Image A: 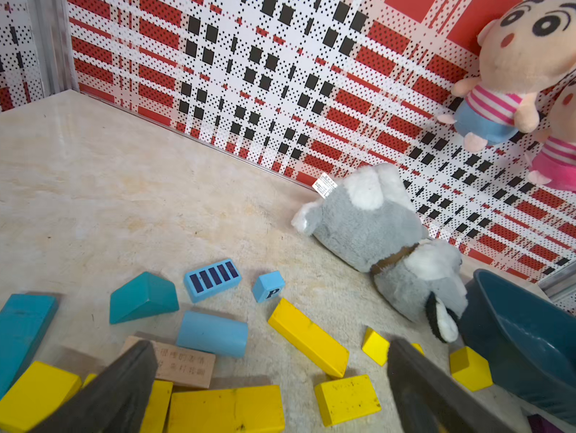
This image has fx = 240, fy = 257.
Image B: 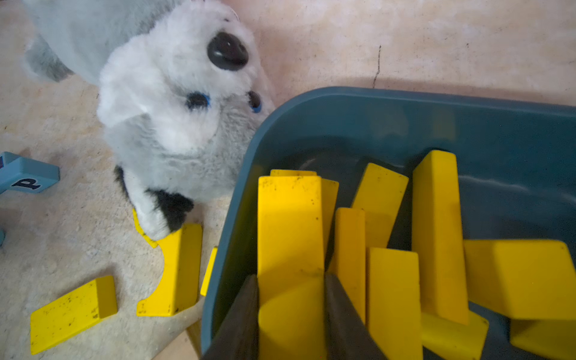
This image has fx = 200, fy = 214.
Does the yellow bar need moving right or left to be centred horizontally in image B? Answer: Left
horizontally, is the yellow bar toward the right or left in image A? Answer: Left
